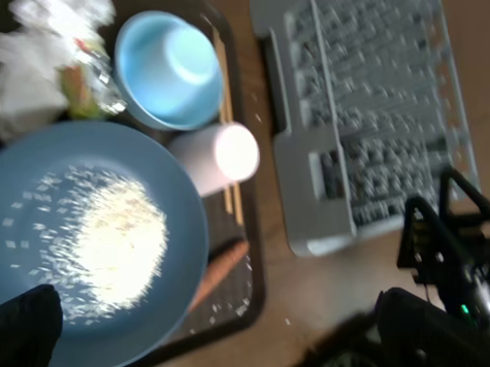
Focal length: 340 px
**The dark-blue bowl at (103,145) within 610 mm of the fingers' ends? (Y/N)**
Y

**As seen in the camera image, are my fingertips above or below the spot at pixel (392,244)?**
below

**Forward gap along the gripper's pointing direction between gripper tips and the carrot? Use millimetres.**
228 mm

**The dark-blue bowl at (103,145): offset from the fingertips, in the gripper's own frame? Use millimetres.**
107 mm to the left, 31 mm down and 226 mm forward

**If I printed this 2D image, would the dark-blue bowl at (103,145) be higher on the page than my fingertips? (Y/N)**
Y

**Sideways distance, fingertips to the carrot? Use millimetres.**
6 mm to the right

